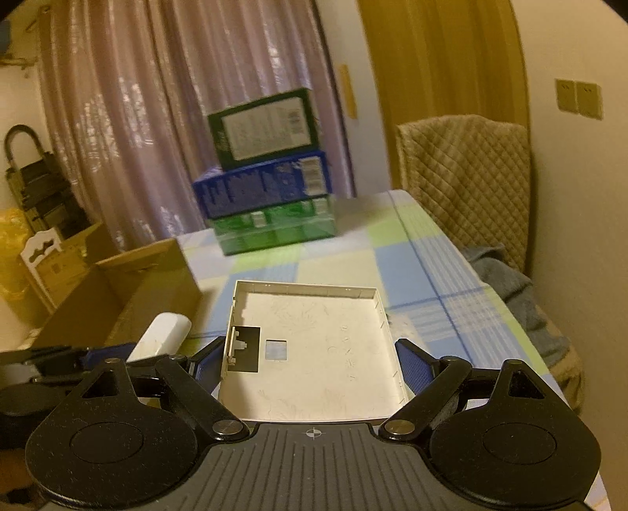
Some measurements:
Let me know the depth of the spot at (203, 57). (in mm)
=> 1173 mm
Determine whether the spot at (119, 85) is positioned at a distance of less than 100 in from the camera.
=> yes
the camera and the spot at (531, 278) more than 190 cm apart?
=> no
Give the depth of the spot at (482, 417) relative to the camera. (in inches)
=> 2.1 in
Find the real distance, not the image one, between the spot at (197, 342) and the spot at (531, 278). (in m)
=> 1.063 m
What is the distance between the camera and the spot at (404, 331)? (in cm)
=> 36.6 cm
